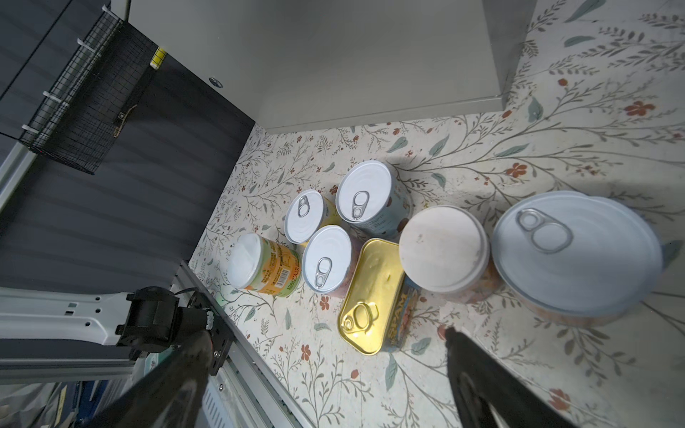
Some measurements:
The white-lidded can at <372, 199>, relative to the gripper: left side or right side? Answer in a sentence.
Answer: The side of the gripper that the white-lidded can at <372, 199> is on is the right.
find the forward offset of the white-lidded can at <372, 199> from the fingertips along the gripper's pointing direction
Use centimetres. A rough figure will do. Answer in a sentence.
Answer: Moving straight along its axis, the tool tip reaches the level of the white-lidded can at <372, 199> after 18 centimetres.
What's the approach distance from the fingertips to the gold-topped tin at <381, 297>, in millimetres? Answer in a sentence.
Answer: Only counting the approach direction, the gold-topped tin at <381, 297> is forward of the fingertip plane by 107 millimetres.
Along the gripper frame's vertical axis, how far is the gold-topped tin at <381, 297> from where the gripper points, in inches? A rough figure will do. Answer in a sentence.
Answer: In the tool frame, the vertical correction needed to align with the gold-topped tin at <381, 297> is 3 inches down.
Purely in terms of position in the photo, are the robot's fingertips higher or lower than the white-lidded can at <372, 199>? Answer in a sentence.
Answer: In the photo, the robot's fingertips appear lower than the white-lidded can at <372, 199>.
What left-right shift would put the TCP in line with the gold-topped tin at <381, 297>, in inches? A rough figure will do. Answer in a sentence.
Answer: Seen from the wrist camera, the gold-topped tin at <381, 297> is offset from the fingertips by 2 inches to the right.
